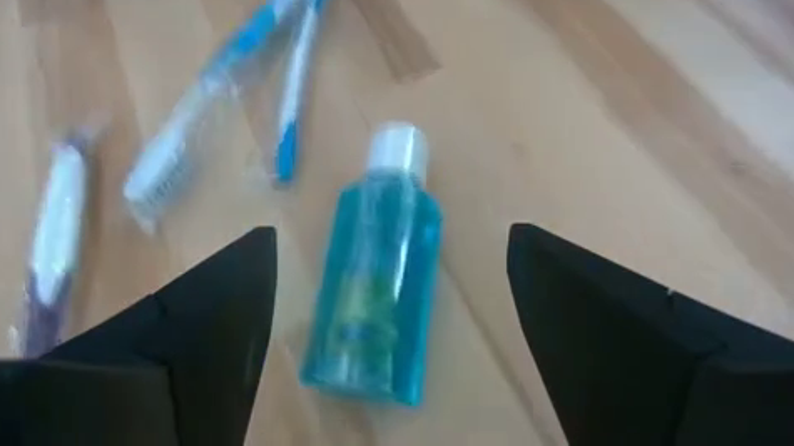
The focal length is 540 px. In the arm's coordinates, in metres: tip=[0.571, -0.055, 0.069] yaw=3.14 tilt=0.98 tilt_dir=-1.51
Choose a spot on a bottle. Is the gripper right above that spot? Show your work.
Bottle: at (376, 269)
Where the gripper would land: (403, 334)
Offset right in the image: about -0.007 m
Offset up in the image: about 0.020 m
Image right, in the arm's axes = (cos(yaw), sin(yaw)) = (cos(3.14), sin(3.14)) = (-1.000, 0.002)
Image up, in the arm's axes = (-sin(yaw), cos(yaw)) = (-0.002, -1.000)
Move = offset right * image right + offset up * image up = -0.007 * (-1.000, 0.002) + 0.020 * (-0.002, -1.000) = (0.007, -0.020) m
Goal = tip + move = (0.571, -0.055) + (0.007, -0.020) = (0.578, -0.075) m
Length of the move = sqrt(0.007^2 + (-0.020)^2) = 0.021 m
Lined up (within 0.02 m)? 0.021 >= 0.02, so no
